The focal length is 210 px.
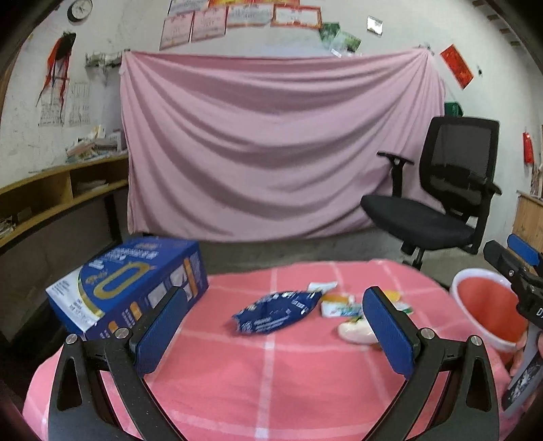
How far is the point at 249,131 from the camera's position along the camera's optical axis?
897 mm

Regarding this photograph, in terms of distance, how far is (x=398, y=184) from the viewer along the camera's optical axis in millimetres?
899

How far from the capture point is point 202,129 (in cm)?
86.7

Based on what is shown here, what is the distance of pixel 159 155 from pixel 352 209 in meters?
1.015

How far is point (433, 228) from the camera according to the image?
19.66 inches

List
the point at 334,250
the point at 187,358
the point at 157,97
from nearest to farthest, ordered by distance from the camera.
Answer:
the point at 187,358
the point at 157,97
the point at 334,250

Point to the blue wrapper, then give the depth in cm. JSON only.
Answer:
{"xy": [277, 310], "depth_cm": 22.1}

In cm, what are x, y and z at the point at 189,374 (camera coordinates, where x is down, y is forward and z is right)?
(13.6, 14.8, -7.7)

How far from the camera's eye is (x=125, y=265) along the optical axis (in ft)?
0.639

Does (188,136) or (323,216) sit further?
(323,216)

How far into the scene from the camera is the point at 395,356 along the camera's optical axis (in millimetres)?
63

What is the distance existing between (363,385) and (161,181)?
1.071 metres

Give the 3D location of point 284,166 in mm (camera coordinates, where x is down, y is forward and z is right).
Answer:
(-299, 970, 57)

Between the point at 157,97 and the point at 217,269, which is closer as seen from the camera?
the point at 157,97

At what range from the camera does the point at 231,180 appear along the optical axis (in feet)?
3.156

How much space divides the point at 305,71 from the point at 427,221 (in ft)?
2.832

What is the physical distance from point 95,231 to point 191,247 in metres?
1.191

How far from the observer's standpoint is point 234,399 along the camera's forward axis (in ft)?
0.424
